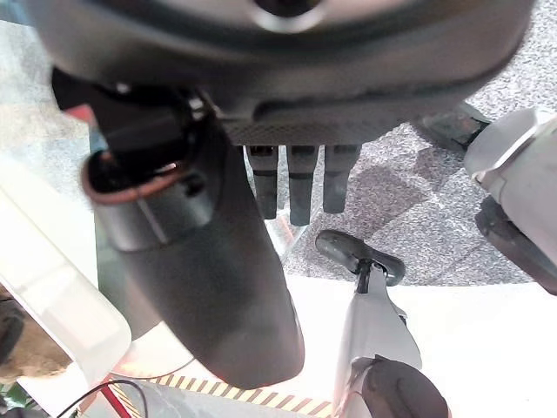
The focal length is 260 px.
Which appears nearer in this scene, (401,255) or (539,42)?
(539,42)

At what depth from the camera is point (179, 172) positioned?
6.2cm

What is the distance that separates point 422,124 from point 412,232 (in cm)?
22.6

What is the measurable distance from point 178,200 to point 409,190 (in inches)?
22.59

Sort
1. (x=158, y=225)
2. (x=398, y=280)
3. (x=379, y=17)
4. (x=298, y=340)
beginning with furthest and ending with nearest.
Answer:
1. (x=398, y=280)
2. (x=298, y=340)
3. (x=158, y=225)
4. (x=379, y=17)

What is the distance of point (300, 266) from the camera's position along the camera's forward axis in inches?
27.57

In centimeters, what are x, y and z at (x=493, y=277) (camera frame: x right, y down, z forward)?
(46.0, 12.8, 55.5)

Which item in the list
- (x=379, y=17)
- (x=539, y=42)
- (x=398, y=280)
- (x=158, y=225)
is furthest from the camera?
(x=398, y=280)

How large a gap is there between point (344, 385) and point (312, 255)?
0.397 meters

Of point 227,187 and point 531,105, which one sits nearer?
point 227,187

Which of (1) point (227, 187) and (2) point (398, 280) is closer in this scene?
(1) point (227, 187)

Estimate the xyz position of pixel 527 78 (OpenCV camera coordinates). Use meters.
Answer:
(0.425, -0.234, 0.437)

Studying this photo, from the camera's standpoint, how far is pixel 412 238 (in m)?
0.579

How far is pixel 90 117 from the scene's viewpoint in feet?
0.177

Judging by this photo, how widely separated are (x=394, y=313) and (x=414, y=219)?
0.815ft

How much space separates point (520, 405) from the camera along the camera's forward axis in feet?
2.091

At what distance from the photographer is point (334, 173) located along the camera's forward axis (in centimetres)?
12.5

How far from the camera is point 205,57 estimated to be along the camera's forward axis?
0.157 ft

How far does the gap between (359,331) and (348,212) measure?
0.313 metres

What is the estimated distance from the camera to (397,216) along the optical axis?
22.62 inches

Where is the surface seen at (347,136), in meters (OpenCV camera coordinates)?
(0.021, -0.024, 0.077)

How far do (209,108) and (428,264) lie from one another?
0.650m

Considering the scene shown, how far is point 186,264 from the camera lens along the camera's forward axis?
69mm
